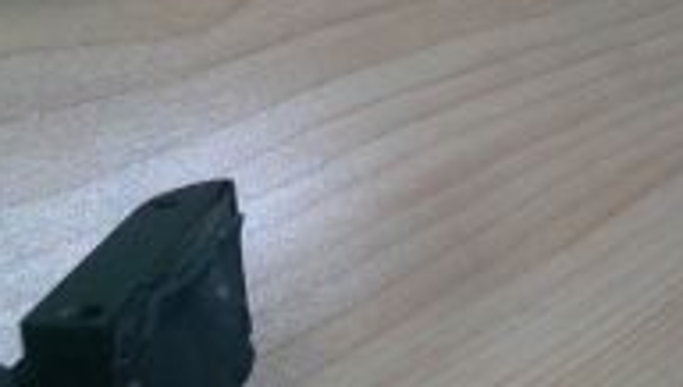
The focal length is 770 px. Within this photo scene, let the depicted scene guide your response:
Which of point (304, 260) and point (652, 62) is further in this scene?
point (652, 62)

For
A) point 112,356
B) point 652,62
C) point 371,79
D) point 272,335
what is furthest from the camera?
point 652,62

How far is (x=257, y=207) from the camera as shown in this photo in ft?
0.460

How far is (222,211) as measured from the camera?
9.8 centimetres

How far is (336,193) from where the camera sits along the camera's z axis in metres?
0.147

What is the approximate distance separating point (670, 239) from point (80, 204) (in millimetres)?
130

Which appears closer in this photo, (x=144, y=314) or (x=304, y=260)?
(x=144, y=314)

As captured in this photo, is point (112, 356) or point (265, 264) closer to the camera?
point (112, 356)

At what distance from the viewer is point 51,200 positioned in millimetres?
127

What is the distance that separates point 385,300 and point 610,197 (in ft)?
0.221

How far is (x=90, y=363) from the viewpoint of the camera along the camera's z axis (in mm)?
74

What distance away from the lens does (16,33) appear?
5.40 inches

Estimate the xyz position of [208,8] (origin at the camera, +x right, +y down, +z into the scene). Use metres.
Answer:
(-0.025, -0.035, 0.155)

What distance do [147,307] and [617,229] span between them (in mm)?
124

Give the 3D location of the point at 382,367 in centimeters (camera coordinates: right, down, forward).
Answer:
(0.7, 3.1, 13.4)

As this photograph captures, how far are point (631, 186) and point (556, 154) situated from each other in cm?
2.2

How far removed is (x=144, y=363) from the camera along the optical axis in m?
0.077

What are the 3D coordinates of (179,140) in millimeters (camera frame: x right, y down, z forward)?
(-27, -9, 140)

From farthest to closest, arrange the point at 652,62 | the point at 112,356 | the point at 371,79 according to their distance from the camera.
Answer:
the point at 652,62, the point at 371,79, the point at 112,356

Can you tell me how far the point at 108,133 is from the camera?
5.33 inches

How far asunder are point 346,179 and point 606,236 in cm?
6.3

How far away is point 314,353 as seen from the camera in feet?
0.431

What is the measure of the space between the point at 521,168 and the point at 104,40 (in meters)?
0.087
